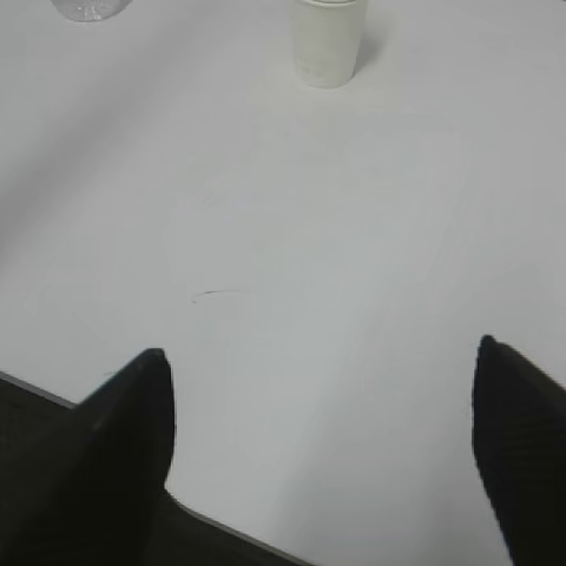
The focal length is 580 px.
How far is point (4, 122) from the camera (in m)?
0.465
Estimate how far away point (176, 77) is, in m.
0.508
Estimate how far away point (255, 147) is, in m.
0.462
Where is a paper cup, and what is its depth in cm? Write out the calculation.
Position in the image: (329, 26)
Opposite edges: (294, 44), (359, 44)
Size in the image = 359 - 294 = 65 px
Physical size ~ 5.4 cm
Depth = focal length * physical size / size in the image = 580 * 5.4 / 65 = 48.2 cm
